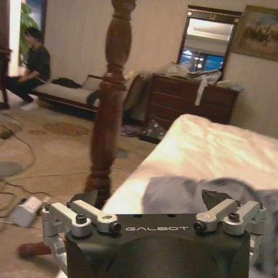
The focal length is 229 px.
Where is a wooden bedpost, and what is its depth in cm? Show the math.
Pixel: (109, 99)
Edge pixels: (100, 101), (122, 104)
Size in the image = √((122 - 100)² + (104 - 101)²) = 22 px
Actual size ≈ 7.3 cm
Distance from the camera = focal length · actual size / size in the image = 229 · 7.3 / 22 = 76.0 cm
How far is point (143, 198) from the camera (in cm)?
38.5
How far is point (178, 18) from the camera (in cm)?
340.6
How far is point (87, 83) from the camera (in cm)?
394.3
